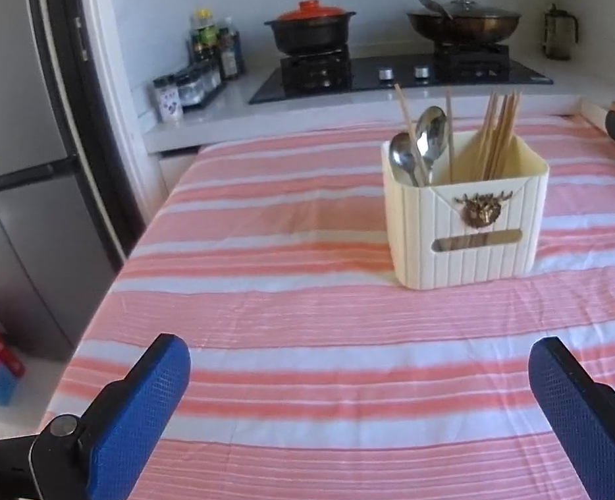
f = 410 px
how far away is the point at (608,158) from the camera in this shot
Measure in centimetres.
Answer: 58 cm
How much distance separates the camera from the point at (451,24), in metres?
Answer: 0.84 m
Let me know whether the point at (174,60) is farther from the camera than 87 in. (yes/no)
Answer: no
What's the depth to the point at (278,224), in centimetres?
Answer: 57 cm
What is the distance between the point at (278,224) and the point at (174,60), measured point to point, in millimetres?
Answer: 780 mm
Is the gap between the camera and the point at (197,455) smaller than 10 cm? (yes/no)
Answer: no
